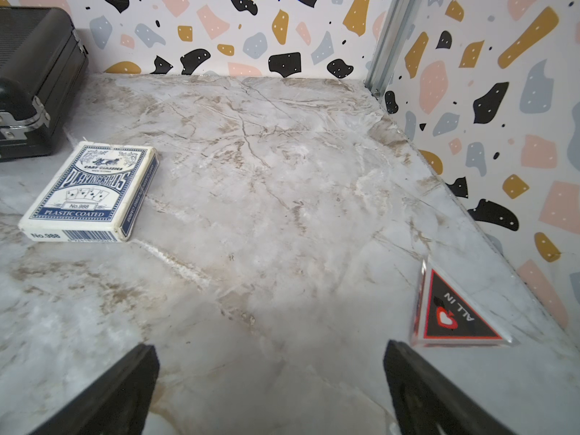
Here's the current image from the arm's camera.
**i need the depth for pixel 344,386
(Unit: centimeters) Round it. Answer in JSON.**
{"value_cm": 14}

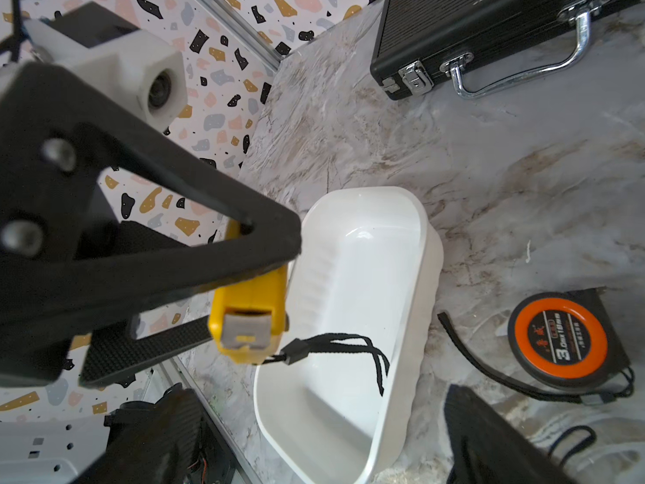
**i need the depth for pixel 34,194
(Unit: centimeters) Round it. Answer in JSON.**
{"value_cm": 6}

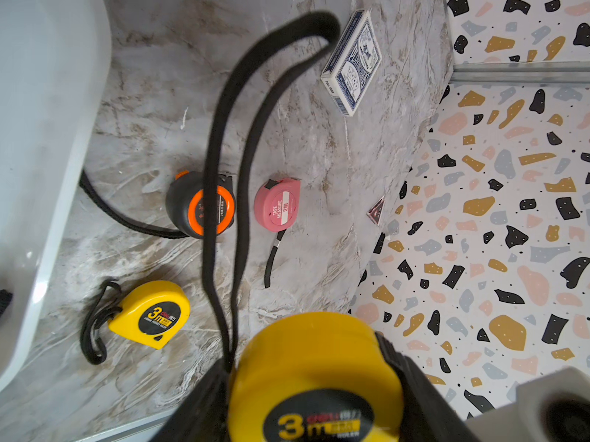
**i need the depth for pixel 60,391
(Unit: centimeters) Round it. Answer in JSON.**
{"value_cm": 23}

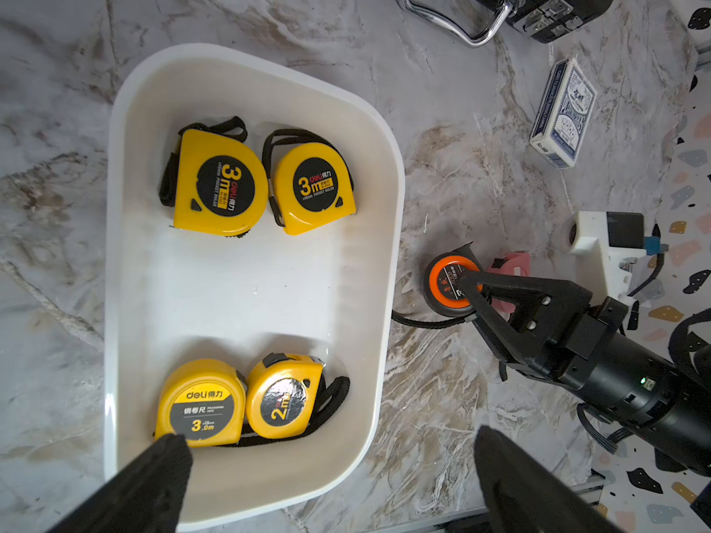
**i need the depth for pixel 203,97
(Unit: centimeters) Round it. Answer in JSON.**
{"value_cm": 17}

